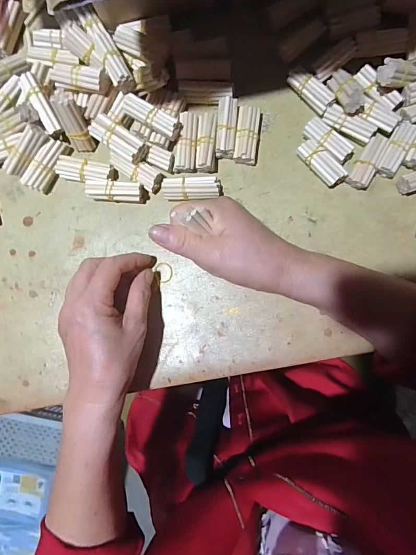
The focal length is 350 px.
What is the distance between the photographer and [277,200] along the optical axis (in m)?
0.36

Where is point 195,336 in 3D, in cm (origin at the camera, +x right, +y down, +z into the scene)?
(-1.2, 5.9, 35.6)

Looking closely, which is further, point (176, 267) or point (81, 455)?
point (176, 267)

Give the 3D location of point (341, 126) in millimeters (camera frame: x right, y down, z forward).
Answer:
(133, -150, 345)

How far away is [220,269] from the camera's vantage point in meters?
0.27

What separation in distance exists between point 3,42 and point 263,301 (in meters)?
0.39

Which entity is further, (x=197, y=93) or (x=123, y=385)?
(x=197, y=93)

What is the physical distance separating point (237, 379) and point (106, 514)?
26.6 cm

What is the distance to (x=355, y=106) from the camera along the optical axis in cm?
32.9

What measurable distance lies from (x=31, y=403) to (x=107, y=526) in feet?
0.45

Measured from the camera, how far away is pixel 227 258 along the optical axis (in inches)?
10.37

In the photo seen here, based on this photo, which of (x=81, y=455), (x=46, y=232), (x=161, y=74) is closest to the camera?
(x=81, y=455)

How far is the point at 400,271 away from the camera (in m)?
0.34

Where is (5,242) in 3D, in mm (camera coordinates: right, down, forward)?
(-216, -37, 387)

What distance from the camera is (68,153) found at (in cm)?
38.1

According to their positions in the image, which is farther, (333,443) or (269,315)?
(269,315)

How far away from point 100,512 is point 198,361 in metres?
0.15

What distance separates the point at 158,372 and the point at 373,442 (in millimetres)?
203

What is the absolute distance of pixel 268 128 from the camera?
36.9 cm

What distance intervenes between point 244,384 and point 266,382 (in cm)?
4.0

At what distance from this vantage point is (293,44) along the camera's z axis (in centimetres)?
36.0

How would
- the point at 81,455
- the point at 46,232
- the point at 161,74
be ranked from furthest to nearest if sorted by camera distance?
1. the point at 46,232
2. the point at 161,74
3. the point at 81,455

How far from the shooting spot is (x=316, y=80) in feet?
1.14
